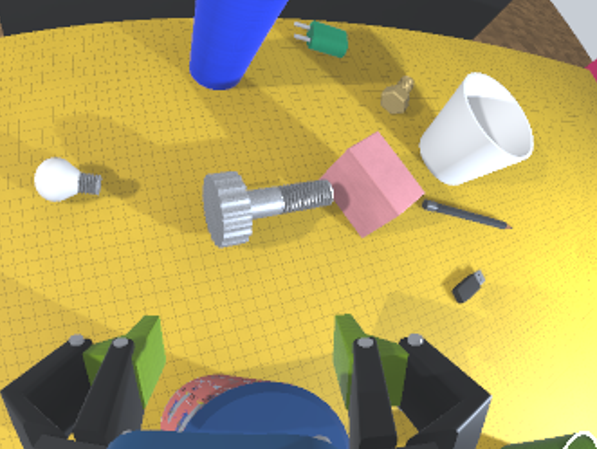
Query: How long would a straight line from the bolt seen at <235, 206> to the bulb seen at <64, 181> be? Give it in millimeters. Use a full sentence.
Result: A straight line from the bolt seen at <235, 206> to the bulb seen at <64, 181> would be 111 millimetres long.
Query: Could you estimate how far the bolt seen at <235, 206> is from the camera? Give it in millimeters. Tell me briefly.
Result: The depth of the bolt seen at <235, 206> is 233 millimetres.
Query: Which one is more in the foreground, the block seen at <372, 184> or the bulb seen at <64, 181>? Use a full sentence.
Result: Between the block seen at <372, 184> and the bulb seen at <64, 181>, the one closer to the camera is the bulb.
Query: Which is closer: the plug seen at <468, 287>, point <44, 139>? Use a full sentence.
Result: From the camera's viewpoint, the closer of the plug seen at <468, 287> and point <44, 139> is point <44, 139>.
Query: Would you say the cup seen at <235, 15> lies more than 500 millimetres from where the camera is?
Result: nope
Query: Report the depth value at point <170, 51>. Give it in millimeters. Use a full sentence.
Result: From where the picture was taken, point <170, 51> is about 308 millimetres away.
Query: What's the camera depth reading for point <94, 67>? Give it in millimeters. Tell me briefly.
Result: From the lens, point <94, 67> is about 276 millimetres away.
